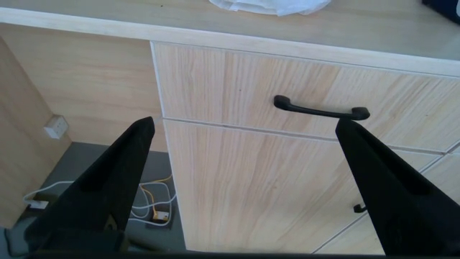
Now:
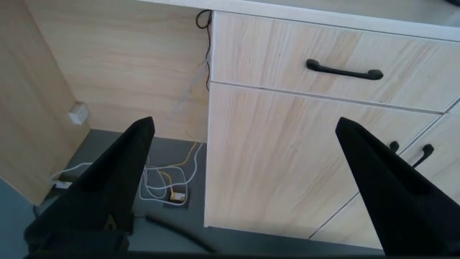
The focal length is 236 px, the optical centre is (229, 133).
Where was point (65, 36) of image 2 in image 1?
[31, 48]
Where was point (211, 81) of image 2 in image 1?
[163, 118]
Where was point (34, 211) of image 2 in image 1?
[5, 236]
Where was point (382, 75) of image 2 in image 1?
[368, 115]
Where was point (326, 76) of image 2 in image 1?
[300, 115]
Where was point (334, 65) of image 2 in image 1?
[309, 101]
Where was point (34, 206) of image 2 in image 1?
[5, 230]
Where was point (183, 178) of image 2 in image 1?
[168, 196]
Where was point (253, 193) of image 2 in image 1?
[233, 224]
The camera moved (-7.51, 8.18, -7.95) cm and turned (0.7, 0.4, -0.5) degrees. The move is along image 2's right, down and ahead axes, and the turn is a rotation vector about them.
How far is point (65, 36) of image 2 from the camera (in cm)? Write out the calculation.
Match in image 1: (31, 48)
Lens distortion: small
Without the rotation = (31, 48) rotated by (-0.7, -0.4, 0.5) degrees = (30, 49)
Disparity in x = 30 − 65 = -35 px
Pixels from centre = 30 − 229 = -199 px
Depth = (focal length × move right − pixels from centre × move ahead) / disparity = (236 × (-7.51) − (-199) × (-7.95)) / (-35) = (-1772.36 − 1582.05) / (-35) = -3354.41 / (-35) = 95.8 cm
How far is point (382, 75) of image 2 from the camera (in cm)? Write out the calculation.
Match in image 1: (368, 115)
Lens distortion: small
Without the rotation = (368, 115) rotated by (-0.7, -0.4, 0.5) degrees = (366, 119)
Disparity in y = 119 − 75 = 44 px
Pixels from centre = 119 − 133 = -14 px
Depth = (focal length × move down − pixels from centre × move ahead) / disparity = (236 × 8.18 − (-14) × (-7.95)) / 44 = (1930.48 − 111.3) / 44 = 1819.18 / 44 = 41.3 cm
